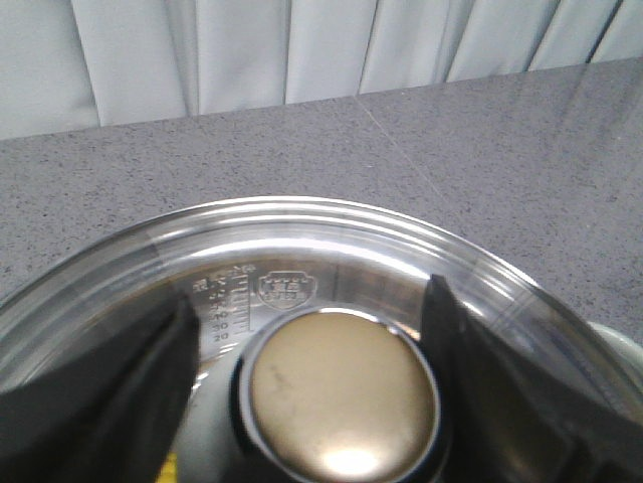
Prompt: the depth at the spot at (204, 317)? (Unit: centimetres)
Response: I'd say 21.8 centimetres.

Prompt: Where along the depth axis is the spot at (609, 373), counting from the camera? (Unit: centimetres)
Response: About 17.6 centimetres.

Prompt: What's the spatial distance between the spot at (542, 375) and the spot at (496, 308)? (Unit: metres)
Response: My estimate is 0.123 metres.

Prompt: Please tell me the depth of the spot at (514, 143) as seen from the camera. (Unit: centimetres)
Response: It's roughly 54.1 centimetres from the lens.

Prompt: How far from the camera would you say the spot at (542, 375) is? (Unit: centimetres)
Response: Estimated at 8.1 centimetres.

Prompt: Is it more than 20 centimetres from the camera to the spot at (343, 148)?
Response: yes

